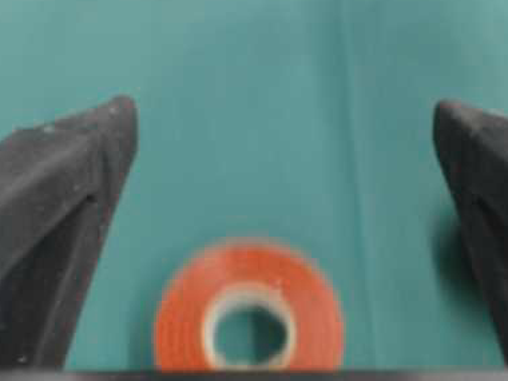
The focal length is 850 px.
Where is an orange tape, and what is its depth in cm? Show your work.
Pixel: (241, 273)
Endpoints: (160, 306), (338, 304)
Size in pixels = √((338 − 160)² + (306 − 304)²) = 178 px
Real size ≈ 7.2 cm
Depth = focal length × real size / size in pixels = 850 × 7.2 / 178 = 34.4 cm
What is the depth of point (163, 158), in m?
0.390
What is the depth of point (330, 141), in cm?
39.6
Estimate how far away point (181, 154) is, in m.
0.391
